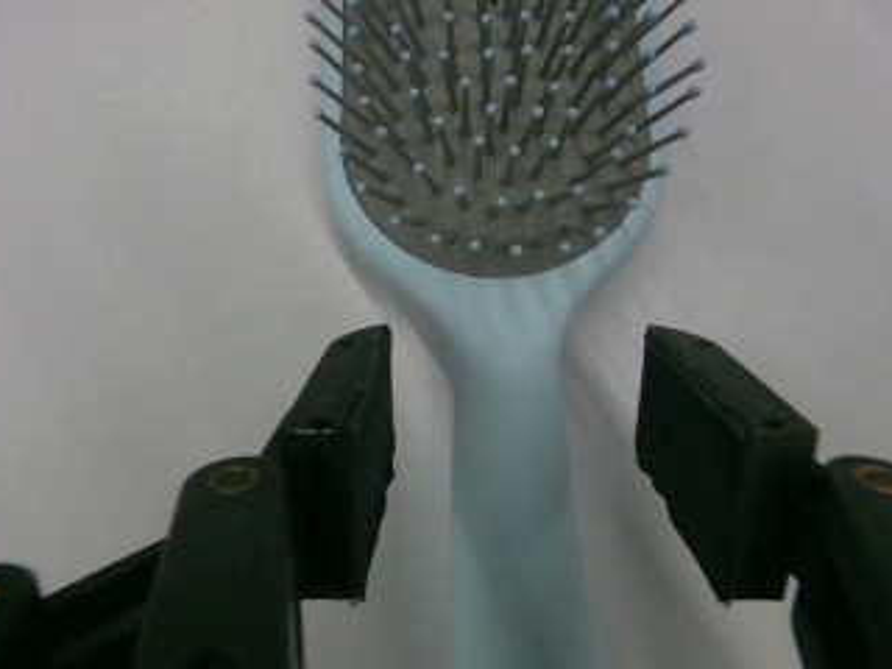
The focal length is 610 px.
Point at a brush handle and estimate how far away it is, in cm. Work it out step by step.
Location: (519, 592)
Edges: (452, 498), (572, 498)
Size in pixels = 572 - 452 = 120 px
True size ≈ 2.4 cm
Distance = focal length · true size / size in pixels = 610 · 2.4 / 120 = 12.2 cm
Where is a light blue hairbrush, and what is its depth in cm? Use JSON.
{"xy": [500, 104], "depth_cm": 12.0}
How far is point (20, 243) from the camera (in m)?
0.135
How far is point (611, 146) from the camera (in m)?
0.119
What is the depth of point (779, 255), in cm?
13.4
